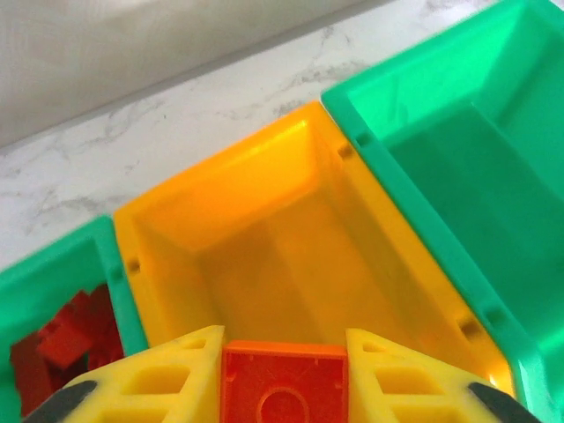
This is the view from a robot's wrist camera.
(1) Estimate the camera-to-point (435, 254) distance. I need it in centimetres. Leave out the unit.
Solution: 13.7
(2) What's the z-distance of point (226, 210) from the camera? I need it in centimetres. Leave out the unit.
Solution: 20.3
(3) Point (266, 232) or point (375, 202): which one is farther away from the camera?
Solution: point (266, 232)
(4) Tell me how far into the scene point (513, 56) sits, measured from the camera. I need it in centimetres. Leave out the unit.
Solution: 19.0
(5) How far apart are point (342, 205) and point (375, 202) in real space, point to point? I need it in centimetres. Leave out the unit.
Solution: 5.4
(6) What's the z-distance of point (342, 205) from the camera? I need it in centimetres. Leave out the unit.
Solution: 20.5
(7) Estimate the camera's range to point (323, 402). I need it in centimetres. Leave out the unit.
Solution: 8.5
